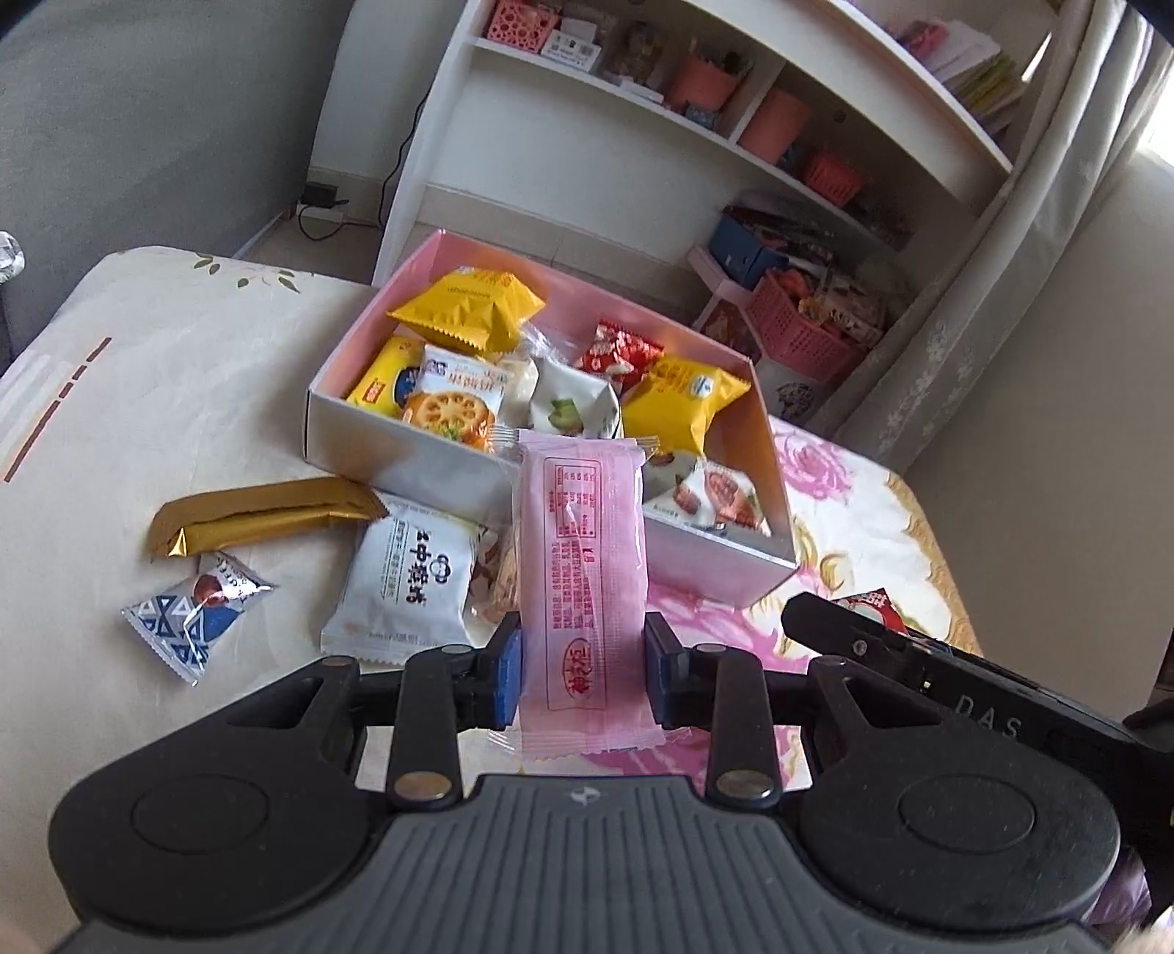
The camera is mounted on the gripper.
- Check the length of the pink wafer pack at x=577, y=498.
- Looks like 84mm.
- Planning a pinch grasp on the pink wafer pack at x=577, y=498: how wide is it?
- Somewhere near 33mm.
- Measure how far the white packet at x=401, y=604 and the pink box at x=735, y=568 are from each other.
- It's about 155mm.
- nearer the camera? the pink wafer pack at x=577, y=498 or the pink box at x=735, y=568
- I'd say the pink wafer pack.
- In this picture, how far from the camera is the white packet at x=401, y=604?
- I'd estimate 196mm.
